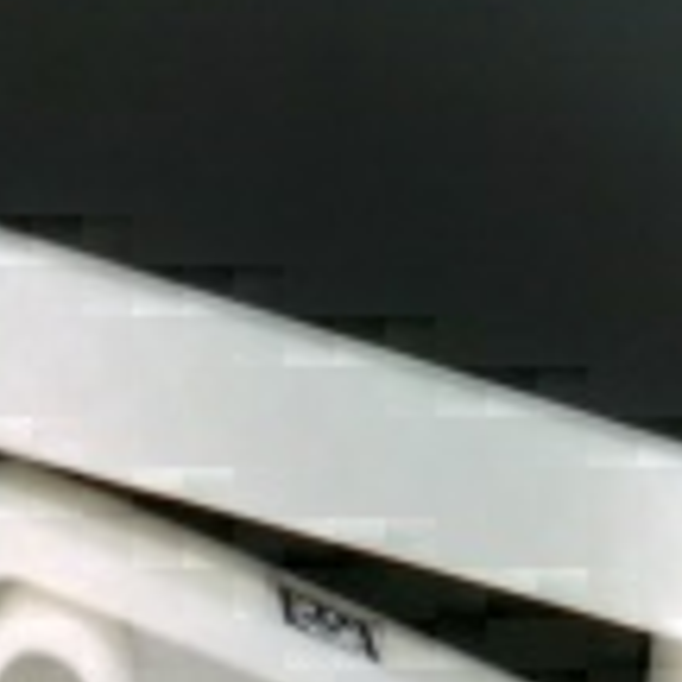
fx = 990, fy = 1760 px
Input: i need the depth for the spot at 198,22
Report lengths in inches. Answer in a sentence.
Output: The camera's distance to the spot at 198,22 comes out to 8.3 inches.
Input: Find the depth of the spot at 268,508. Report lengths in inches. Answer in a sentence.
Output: In this image, the depth of the spot at 268,508 is roughly 7.4 inches.
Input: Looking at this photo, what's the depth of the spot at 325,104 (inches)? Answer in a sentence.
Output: The distance from the camera to the spot at 325,104 is 8.4 inches.
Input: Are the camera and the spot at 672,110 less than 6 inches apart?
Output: Nope
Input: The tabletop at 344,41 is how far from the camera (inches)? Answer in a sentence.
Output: The z-distance from the camera to the tabletop at 344,41 is 8.4 inches.
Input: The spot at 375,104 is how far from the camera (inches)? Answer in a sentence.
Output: Seen from the camera, the spot at 375,104 lies at a depth of 8.5 inches.
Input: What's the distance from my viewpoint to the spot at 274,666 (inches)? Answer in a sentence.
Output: Along the camera's viewing axis, the spot at 274,666 is 7.4 inches out.
